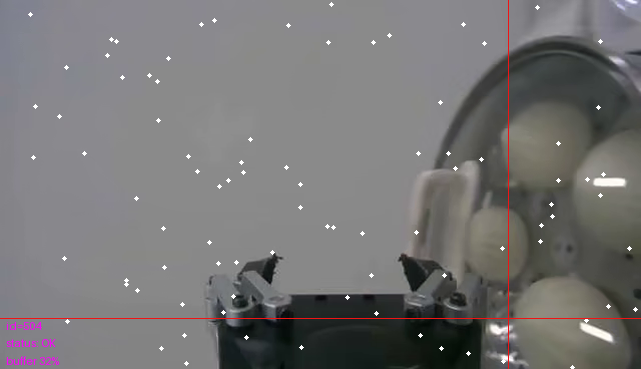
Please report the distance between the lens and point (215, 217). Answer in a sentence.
Point (215, 217) lies at roughly 582mm from the camera.
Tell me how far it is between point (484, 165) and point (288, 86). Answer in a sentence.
A string stretched from point (484, 165) to point (288, 86) would measure 401mm.
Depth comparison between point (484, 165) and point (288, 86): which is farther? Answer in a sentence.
Measured from the camera, the farther of point (484, 165) and point (288, 86) is point (288, 86).
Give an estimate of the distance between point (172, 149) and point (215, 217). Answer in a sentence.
The real-world distance between point (172, 149) and point (215, 217) is approximately 144mm.
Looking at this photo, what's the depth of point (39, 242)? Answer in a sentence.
The distance from the camera to point (39, 242) is 549mm.
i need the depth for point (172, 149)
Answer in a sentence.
The estimated depth of point (172, 149) from the camera is 581mm.
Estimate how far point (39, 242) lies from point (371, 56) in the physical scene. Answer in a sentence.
The segment joining point (371, 56) and point (39, 242) has a length of 669mm.
